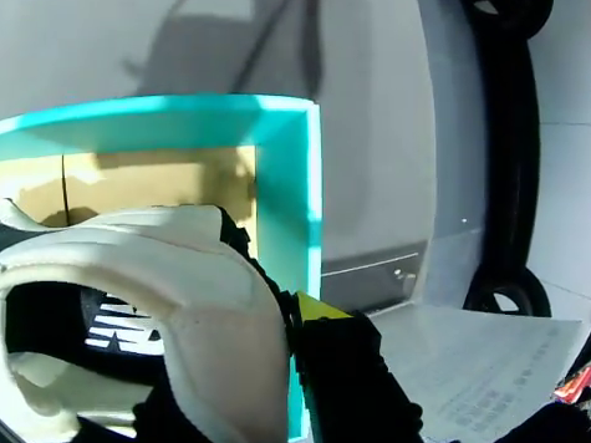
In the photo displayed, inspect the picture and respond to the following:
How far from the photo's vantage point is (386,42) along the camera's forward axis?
0.296 meters

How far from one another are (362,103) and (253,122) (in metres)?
0.200

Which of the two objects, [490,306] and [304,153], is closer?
[304,153]

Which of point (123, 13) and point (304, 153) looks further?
point (123, 13)

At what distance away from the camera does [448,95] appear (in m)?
1.325

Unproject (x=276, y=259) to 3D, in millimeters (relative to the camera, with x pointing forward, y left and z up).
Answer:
(218, 15, -32)

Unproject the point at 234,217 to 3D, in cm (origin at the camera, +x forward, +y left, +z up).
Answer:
(27.2, 6.4, 0.4)

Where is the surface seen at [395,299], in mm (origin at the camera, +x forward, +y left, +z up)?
(394, -161, -128)

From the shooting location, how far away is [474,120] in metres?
1.460

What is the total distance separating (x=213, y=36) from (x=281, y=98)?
0.180 meters

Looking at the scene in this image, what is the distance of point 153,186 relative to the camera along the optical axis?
0.234m

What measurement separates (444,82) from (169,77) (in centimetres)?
168.5

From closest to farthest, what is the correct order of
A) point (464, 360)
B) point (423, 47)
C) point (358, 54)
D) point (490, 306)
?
1. point (464, 360)
2. point (358, 54)
3. point (423, 47)
4. point (490, 306)

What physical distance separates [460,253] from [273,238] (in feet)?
6.206

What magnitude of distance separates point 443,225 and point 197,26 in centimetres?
168.1

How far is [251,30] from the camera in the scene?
23.4cm

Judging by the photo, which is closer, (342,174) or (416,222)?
(342,174)

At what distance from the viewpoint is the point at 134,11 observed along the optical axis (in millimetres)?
180

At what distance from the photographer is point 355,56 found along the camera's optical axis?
284mm

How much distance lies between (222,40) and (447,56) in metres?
1.752

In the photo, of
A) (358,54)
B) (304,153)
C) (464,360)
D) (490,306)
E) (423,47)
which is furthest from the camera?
(490,306)

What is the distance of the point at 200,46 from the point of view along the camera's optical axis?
0.724 feet

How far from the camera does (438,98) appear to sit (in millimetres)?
1296
